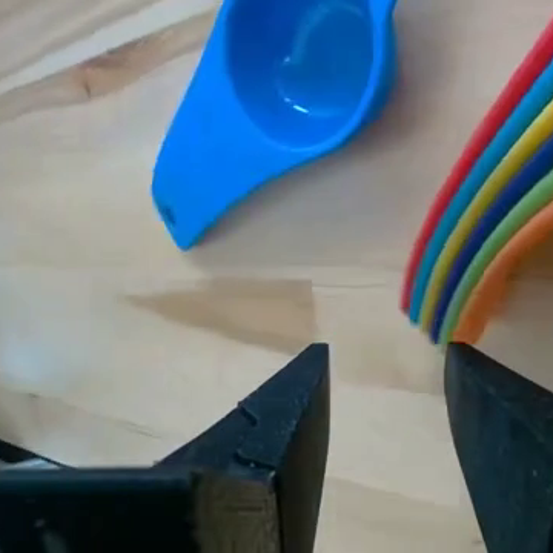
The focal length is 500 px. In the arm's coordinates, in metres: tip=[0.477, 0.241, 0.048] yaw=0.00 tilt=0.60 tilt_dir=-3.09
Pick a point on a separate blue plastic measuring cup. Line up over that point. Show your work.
Separate blue plastic measuring cup: at (291, 86)
Going straight down, the gripper lands at: (434, 324)
Offset right in the picture ≈ -0.057 m
Offset up in the picture ≈ 0.055 m
Picture right, in the arm's axes = (cos(yaw), sin(yaw)) = (cos(0.00), sin(0.00)) = (1.000, 0.000)
Picture up, in the arm's axes = (-sin(yaw), cos(yaw)) = (0.000, 1.000)
Move = offset right * picture right + offset up * picture up = -0.057 * (1.000, 0.000) + 0.055 * (0.000, 1.000) = (-0.057, 0.055) m
Goal = tip + move = (0.477, 0.241) + (-0.057, 0.055) = (0.420, 0.296) m
Distance to move = sqrt((-0.057)^2 + 0.055^2) = 0.079 m
Lined up to begin with (within 0.02 m)? 0.079 >= 0.02, so no
